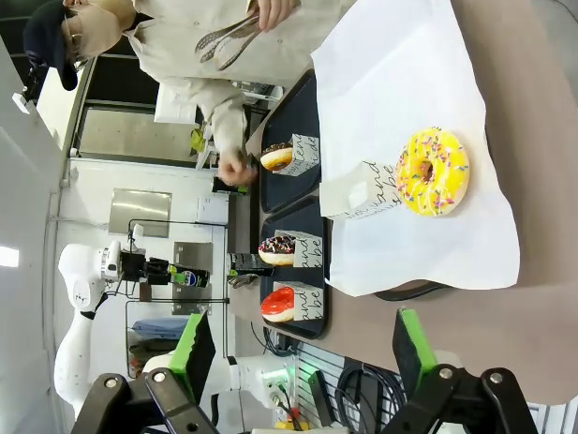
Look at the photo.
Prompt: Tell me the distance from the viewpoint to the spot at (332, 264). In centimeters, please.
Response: 49.8 cm

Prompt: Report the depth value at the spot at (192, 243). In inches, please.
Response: 172.0 in

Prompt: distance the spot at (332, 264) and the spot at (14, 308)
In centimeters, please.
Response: 357.6 cm

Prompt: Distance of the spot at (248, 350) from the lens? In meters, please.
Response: 4.270 m

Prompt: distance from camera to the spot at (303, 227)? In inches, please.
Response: 26.4 in

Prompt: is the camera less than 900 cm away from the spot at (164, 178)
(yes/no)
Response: Yes

